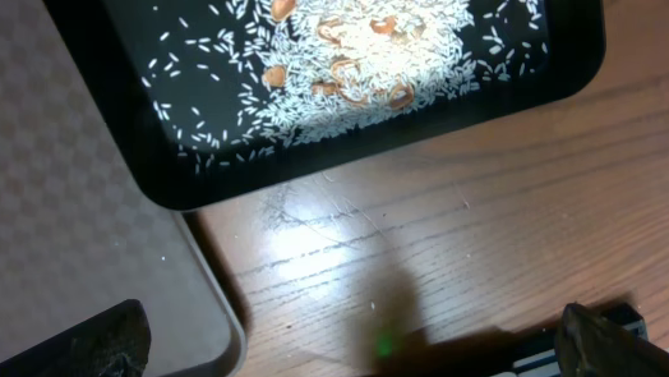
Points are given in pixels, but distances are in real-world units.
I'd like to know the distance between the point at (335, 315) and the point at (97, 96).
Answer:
Looks like 22.2 cm.
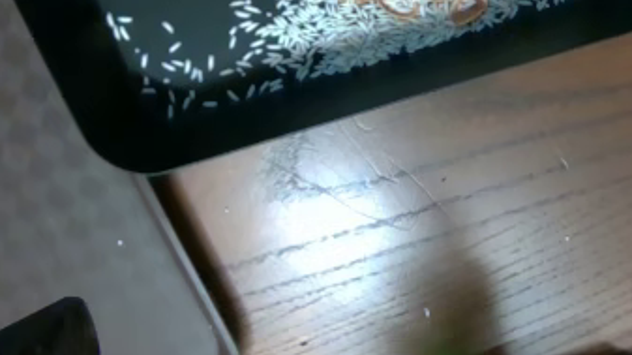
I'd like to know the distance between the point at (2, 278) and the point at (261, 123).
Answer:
Looks like 16.7 cm.
